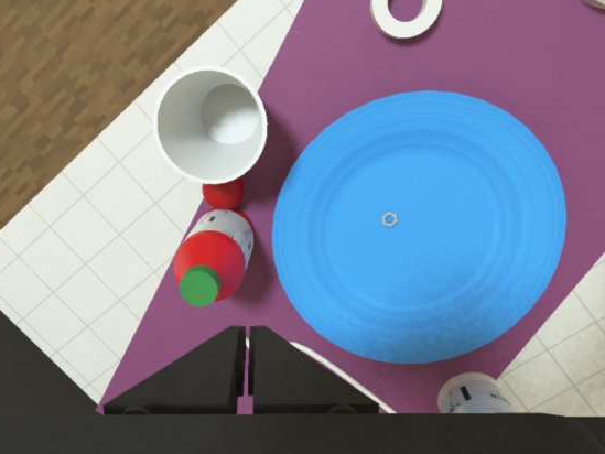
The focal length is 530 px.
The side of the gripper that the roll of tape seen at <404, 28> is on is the right.
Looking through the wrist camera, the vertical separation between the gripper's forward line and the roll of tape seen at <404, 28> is 10.1 cm up.
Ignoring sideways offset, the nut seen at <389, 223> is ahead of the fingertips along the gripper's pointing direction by 36.5 cm.
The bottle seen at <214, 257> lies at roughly 42.4 cm from the camera.
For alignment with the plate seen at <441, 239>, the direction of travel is right.
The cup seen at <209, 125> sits 38.7 cm from the gripper's fingertips.
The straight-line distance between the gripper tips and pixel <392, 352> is 43.3 cm.
